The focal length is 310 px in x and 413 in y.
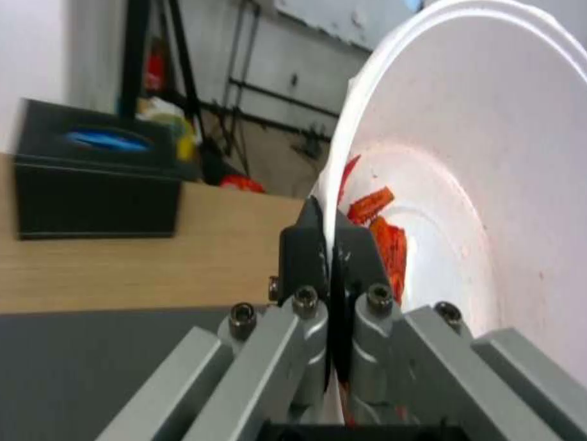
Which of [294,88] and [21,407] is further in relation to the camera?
[294,88]

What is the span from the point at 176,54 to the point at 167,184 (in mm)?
2281

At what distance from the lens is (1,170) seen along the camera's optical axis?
461mm

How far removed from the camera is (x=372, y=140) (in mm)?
201

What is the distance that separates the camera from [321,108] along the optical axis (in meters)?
3.19

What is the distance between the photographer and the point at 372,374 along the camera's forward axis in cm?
9.3

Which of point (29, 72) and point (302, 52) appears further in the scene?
point (302, 52)

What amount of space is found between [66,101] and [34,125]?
0.321 feet

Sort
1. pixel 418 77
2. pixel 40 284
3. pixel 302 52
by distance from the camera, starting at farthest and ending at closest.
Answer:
pixel 302 52 > pixel 40 284 > pixel 418 77

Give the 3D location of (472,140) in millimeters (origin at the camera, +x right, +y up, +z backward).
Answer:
(123, 41, -212)

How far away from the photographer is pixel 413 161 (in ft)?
0.71

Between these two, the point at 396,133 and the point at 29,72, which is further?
the point at 29,72

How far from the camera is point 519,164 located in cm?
20.9

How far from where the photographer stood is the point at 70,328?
35.6cm

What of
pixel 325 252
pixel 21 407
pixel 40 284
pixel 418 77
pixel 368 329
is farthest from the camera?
pixel 40 284

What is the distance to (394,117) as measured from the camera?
0.20 meters

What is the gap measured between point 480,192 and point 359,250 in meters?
0.16

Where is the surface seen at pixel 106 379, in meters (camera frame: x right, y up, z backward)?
(-0.206, -0.131, -0.338)

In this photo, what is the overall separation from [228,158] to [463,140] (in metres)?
2.28

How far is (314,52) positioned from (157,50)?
54.41 inches

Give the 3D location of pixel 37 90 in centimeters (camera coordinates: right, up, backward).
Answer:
(-38.5, 14.6, -46.1)

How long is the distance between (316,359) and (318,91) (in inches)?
126.04

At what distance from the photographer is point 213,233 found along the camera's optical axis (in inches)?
21.78
